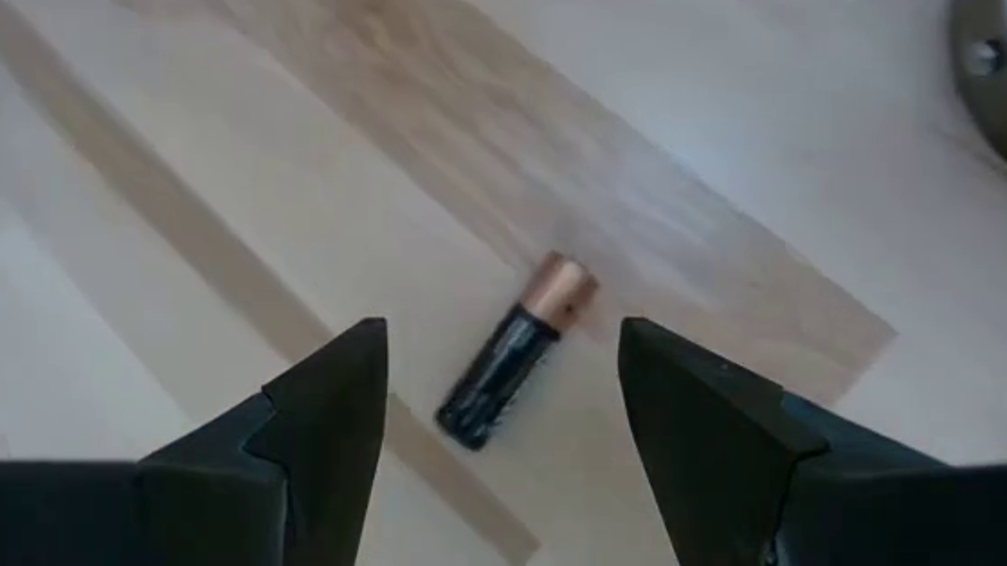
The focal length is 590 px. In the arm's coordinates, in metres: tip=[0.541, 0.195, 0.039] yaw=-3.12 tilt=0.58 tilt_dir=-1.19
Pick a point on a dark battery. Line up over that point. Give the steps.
Dark battery: at (541, 316)
Where the gripper would land: (518, 343)
Error right in the picture ≈ 0.005 m
Error up in the picture ≈ 0.007 m
Picture right, in the arm's axes = (cos(yaw), sin(yaw)) = (cos(-3.12), sin(-3.12)) = (-1.000, -0.022)
Picture up, in the arm's axes = (-sin(yaw), cos(yaw)) = (0.022, -1.000)
Move = error right × picture right + error up × picture up = 0.005 × (-1.000, -0.022) + 0.007 × (0.022, -1.000) = (-0.005, -0.007) m
New position = tip + move = (0.541, 0.195) + (-0.005, -0.007) = (0.536, 0.188) m
Distance to move = √((-0.005)² + (-0.007)²) = 0.009 m
Already lined up (within 0.02 m)? 0.009 < 0.02, so yes
